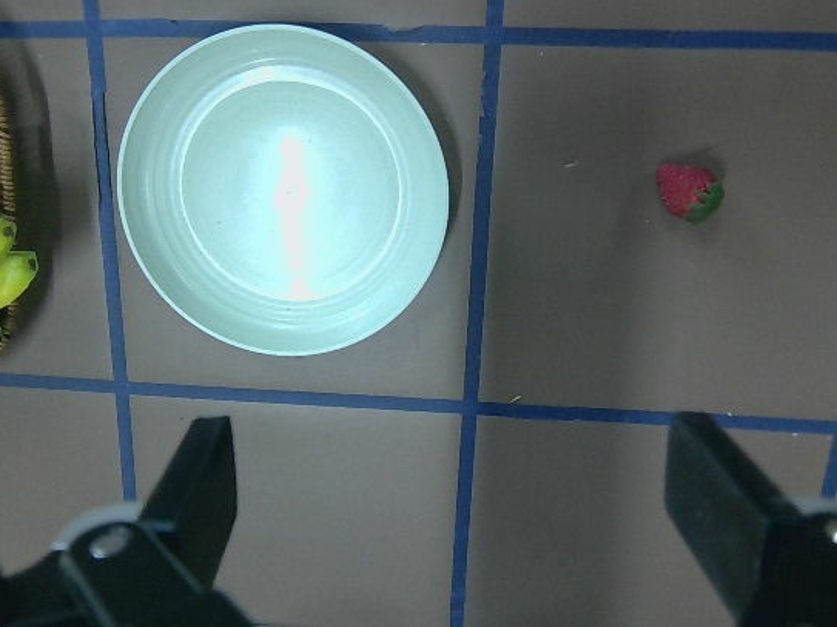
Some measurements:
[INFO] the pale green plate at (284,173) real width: 8 inches.
